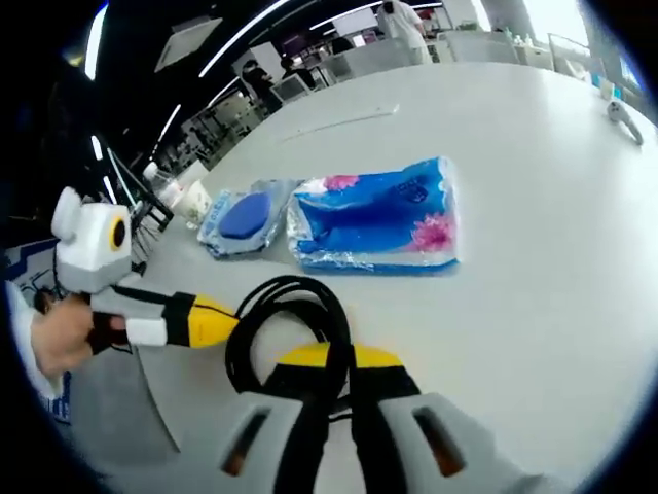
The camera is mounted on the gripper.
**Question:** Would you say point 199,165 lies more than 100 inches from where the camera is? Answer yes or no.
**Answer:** no

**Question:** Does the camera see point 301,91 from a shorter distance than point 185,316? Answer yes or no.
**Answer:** no

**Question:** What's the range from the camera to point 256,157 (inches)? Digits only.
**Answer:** 19

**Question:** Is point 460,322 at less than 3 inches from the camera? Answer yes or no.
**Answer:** no

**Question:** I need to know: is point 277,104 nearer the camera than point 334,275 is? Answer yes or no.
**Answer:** no

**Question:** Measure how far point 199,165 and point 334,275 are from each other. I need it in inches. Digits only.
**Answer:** 89

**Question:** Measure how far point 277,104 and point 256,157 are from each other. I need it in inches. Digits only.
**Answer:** 124

